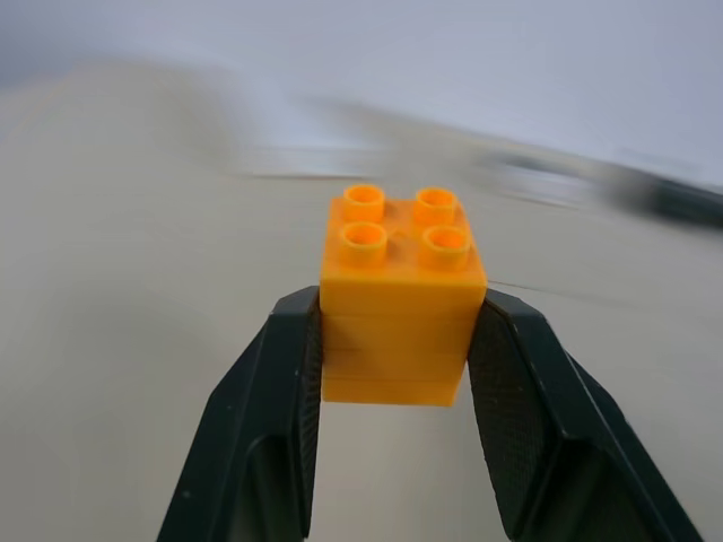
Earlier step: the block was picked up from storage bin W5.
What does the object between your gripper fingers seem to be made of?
Plastic, by the look of it
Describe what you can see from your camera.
Two dark gripper fingers are holding an orange toy block with four hollow round studs on top. Behind it is a pale, blurry surface, with a dark, out-of-focus object at the right edge.
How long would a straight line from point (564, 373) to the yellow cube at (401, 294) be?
Around 1.2 inches, point to point.
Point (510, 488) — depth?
Depth: 2.7 inches.
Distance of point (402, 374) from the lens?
Point (402, 374) sits about 3.8 inches away.
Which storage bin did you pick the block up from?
Bin W5
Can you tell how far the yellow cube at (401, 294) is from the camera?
It's about 3.2 inches away.
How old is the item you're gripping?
I can't tell its age from a photo.
